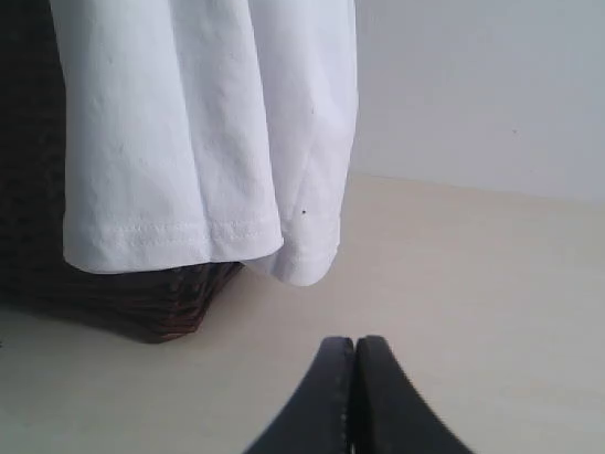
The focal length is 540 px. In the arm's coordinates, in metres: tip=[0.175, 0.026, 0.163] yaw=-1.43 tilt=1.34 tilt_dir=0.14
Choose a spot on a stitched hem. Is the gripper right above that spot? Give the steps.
Stitched hem: at (167, 232)
Going straight down, the gripper lands: below the picture
Offset right in the picture ≈ -0.079 m
Offset up in the picture ≈ 0.121 m
Picture right, in the arm's axes = (cos(yaw), sin(yaw)) = (cos(-1.43), sin(-1.43)) = (0.140, -0.990)
Picture up, in the arm's axes = (-sin(yaw), cos(yaw)) = (0.990, 0.140)
Move = offset right × picture right + offset up × picture up = -0.079 × (0.140, -0.990) + 0.121 × (0.990, 0.140) = (0.109, 0.095) m
Goal = tip + move = (0.175, 0.026) + (0.109, 0.095) = (0.284, 0.121) m
Length of the move = √(0.109² + 0.095²) = 0.145 m
Lined up (within 0.02 m)? 0.145 ≥ 0.02, so no
